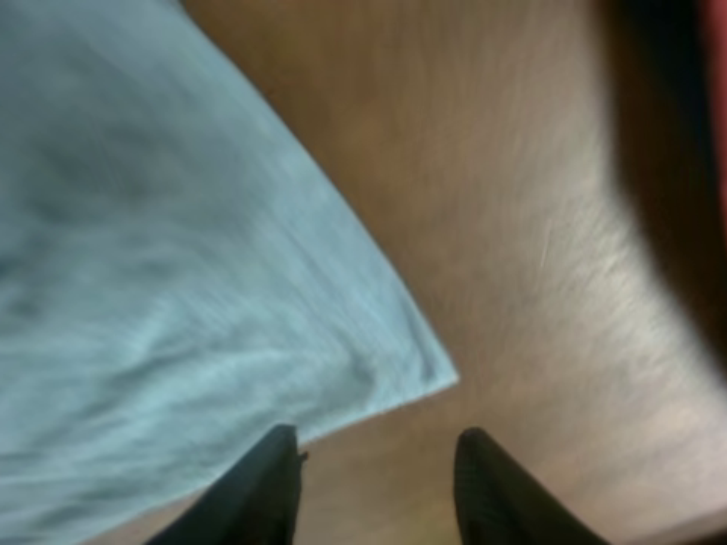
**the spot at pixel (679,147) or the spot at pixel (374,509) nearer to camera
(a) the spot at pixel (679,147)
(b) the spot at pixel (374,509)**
a

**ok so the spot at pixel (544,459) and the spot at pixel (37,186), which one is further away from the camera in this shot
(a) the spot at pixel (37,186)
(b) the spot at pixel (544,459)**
b

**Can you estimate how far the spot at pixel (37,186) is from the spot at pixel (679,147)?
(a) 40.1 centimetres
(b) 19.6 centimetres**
b

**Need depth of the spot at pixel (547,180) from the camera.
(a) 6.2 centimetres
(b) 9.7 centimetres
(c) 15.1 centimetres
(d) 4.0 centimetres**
c

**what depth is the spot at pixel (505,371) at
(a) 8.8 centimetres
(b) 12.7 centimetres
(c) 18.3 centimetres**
c

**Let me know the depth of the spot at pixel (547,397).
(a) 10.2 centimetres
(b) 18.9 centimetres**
b

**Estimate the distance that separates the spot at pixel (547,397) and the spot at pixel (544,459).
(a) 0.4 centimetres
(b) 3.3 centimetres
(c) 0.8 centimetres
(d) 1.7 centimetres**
b

